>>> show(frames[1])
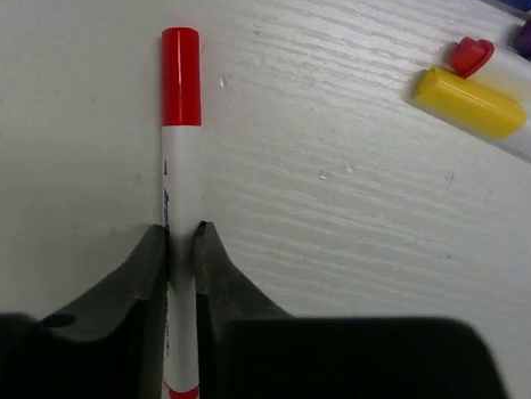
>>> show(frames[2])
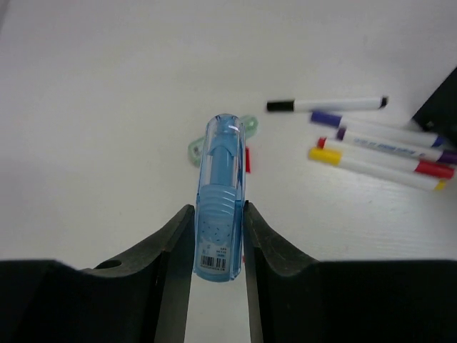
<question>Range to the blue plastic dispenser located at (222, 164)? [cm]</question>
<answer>15.1 cm</answer>
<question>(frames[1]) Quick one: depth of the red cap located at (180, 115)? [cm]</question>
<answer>14.3 cm</answer>
